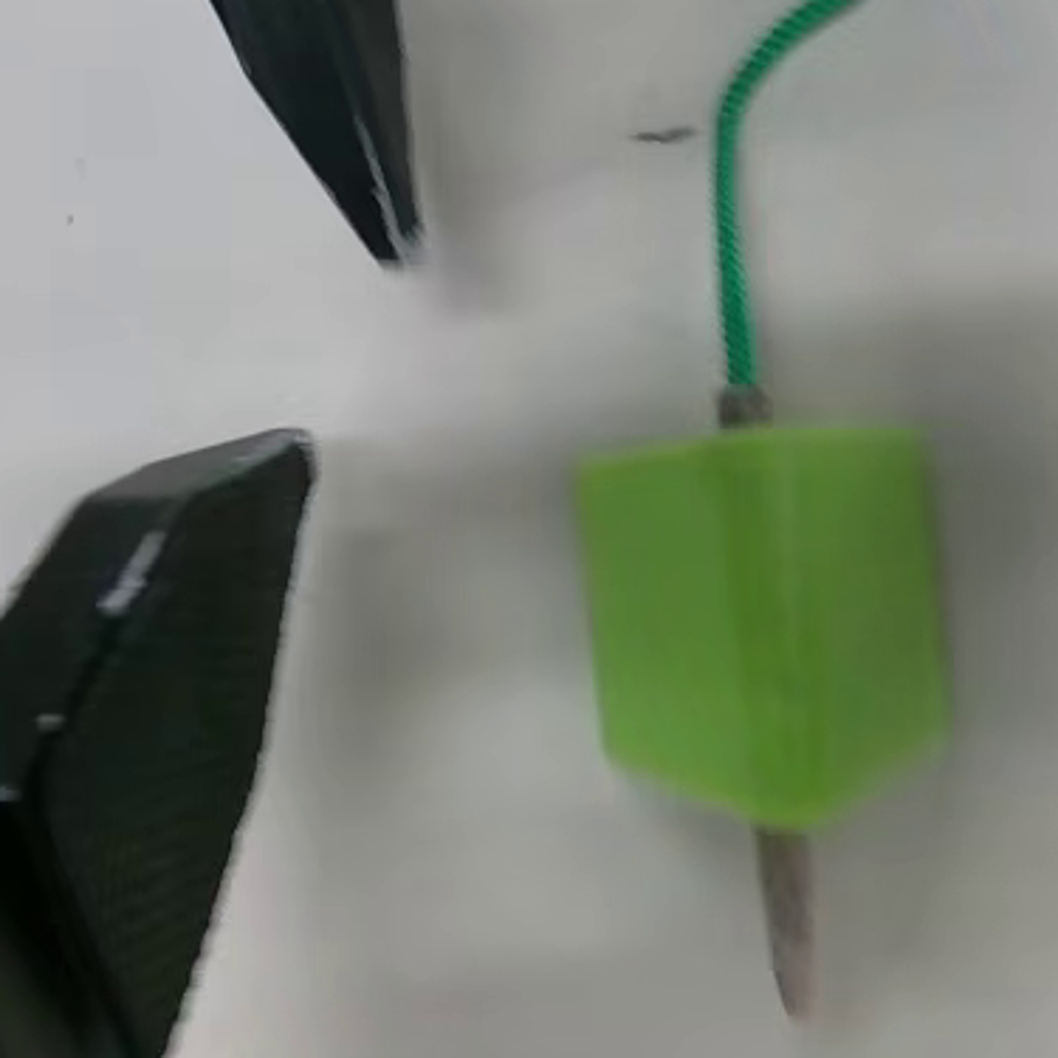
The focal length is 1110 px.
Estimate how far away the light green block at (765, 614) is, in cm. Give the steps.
True span ~ 3.0 cm
Opposite edges: (744, 433), (790, 828)
Apparent span = sqrt((790 - 744)**2 + (828 - 433)**2) = 398 px
Depth = focal length * true span / apparent span = 1110 * 3.0 / 398 = 8.4 cm
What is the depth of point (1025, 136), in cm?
10.4
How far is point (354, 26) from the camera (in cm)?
8.4
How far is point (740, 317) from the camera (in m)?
0.104
